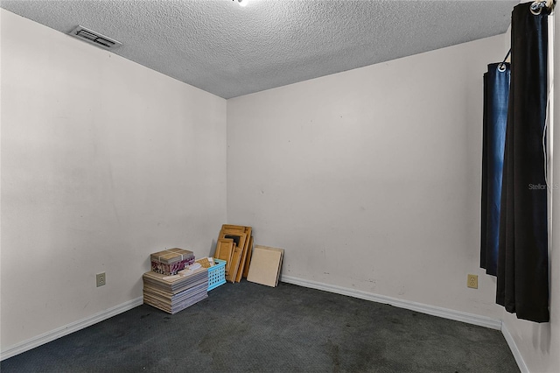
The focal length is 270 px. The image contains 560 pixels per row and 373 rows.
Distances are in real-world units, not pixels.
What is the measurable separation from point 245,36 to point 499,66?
190 cm

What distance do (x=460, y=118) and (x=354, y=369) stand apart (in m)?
2.19

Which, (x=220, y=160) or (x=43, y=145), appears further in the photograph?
(x=220, y=160)

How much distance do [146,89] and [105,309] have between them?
217cm

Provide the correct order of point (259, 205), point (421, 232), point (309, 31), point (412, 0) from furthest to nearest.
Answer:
point (259, 205) → point (421, 232) → point (309, 31) → point (412, 0)

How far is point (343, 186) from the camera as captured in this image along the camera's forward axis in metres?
2.92

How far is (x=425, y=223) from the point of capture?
99.0 inches

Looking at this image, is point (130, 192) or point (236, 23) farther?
point (130, 192)

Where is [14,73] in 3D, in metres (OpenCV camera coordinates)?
(-1.91, -0.81, 1.93)

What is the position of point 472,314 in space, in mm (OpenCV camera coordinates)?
(1668, 1108, 2309)

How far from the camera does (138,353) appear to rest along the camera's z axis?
6.32 feet

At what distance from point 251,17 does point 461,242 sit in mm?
2536

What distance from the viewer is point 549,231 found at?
4.44 feet

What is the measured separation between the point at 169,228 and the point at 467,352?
2.91m

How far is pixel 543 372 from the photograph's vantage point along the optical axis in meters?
1.39

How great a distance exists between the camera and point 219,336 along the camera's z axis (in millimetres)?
2131

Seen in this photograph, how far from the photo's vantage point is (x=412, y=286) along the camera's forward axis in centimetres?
257

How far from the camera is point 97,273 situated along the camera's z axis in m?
2.38

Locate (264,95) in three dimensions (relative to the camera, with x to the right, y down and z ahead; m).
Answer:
(-0.20, -1.17, 3.46)

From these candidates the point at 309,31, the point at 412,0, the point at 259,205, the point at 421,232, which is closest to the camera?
the point at 412,0

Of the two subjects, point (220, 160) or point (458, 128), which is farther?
point (220, 160)

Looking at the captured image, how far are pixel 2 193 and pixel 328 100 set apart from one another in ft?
9.55

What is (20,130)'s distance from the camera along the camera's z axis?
1955 millimetres
